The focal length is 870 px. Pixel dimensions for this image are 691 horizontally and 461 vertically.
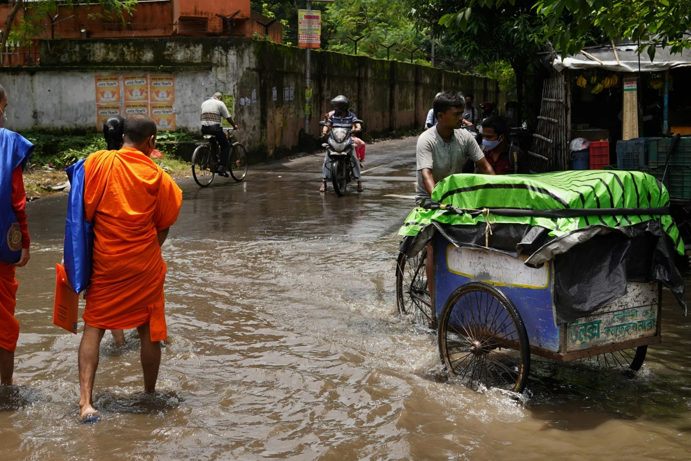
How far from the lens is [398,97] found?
35.6 metres

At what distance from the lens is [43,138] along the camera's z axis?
20012mm

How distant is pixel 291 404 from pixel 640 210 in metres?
2.20

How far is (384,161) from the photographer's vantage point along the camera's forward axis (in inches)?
930

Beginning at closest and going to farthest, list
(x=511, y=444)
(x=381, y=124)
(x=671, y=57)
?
(x=511, y=444) → (x=671, y=57) → (x=381, y=124)

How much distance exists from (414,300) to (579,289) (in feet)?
7.07

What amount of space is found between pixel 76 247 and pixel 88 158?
513 millimetres

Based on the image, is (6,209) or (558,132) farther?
(558,132)

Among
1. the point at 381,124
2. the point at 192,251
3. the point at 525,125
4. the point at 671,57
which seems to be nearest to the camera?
the point at 192,251

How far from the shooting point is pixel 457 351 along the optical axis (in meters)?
5.56

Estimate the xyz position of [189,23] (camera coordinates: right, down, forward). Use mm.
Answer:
(-4176, -5527, 23201)

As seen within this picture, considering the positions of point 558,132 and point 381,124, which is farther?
point 381,124

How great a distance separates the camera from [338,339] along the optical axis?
6.28 metres

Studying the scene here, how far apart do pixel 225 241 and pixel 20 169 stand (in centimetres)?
579

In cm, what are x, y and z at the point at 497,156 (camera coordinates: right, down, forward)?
(212, -103, 1237)

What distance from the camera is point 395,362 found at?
18.9ft

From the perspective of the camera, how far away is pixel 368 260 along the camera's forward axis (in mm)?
9330

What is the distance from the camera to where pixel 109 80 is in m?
20.7

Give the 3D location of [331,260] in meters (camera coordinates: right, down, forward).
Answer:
(-0.16, 0.32, 9.32)

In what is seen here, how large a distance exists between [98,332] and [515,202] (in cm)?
239

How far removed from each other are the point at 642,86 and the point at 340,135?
6.55 meters

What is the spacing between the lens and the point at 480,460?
164 inches

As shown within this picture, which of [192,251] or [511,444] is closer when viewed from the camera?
[511,444]
